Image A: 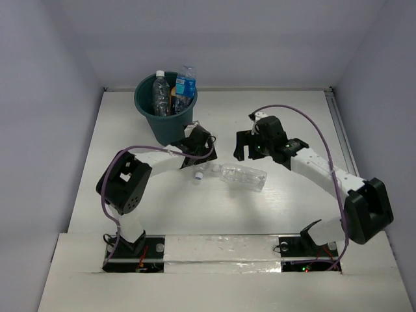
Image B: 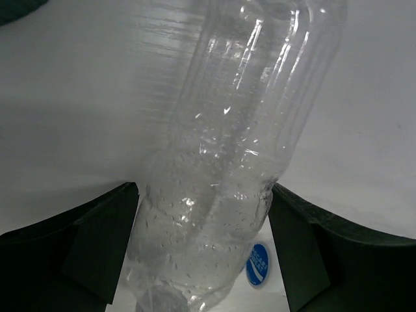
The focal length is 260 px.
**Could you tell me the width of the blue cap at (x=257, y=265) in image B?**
15 mm

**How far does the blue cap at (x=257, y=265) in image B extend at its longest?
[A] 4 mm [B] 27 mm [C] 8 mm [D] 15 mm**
B

